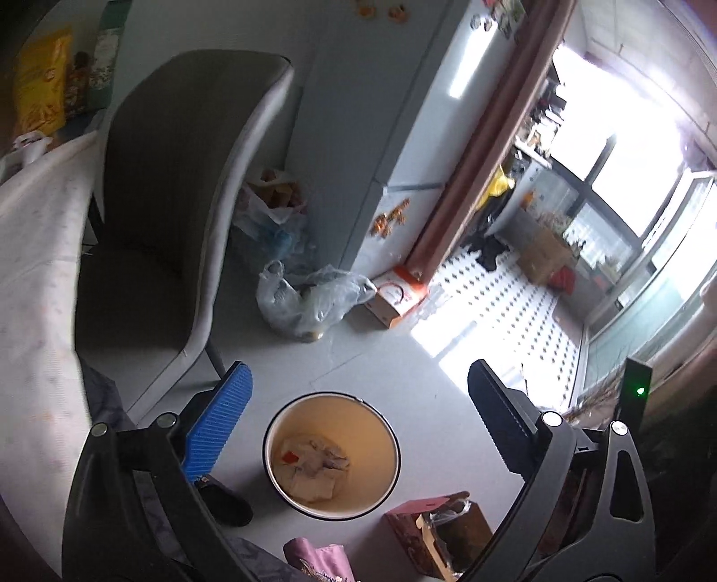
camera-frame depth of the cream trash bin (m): 0.578
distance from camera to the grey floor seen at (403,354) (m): 1.129
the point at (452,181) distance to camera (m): 1.050
